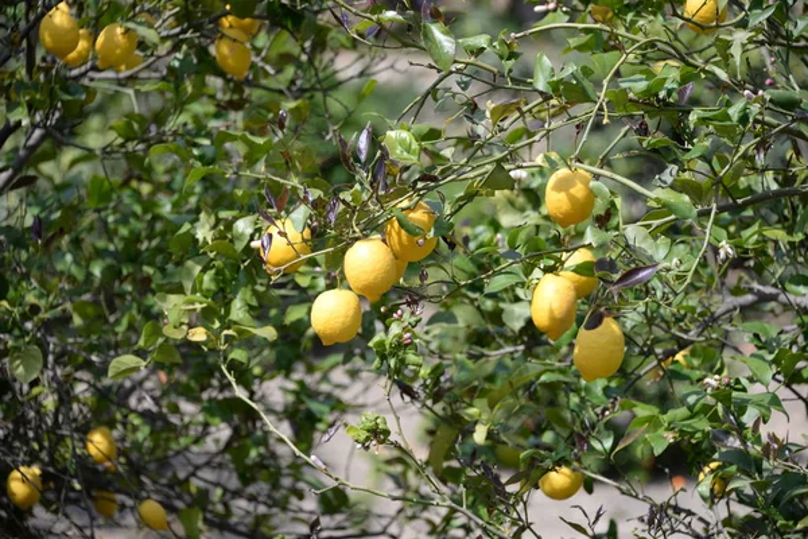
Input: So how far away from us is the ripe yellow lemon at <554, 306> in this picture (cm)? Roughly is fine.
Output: 186 cm.
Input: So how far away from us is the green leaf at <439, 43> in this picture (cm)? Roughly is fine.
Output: 187 cm.
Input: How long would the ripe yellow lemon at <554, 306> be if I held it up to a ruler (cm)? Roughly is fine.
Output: 8 cm.
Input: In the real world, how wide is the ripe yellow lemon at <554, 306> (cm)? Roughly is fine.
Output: 6 cm.
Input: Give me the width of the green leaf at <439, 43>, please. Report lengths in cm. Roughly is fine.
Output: 4 cm.
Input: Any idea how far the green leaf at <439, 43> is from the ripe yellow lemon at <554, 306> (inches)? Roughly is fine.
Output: 14 in.
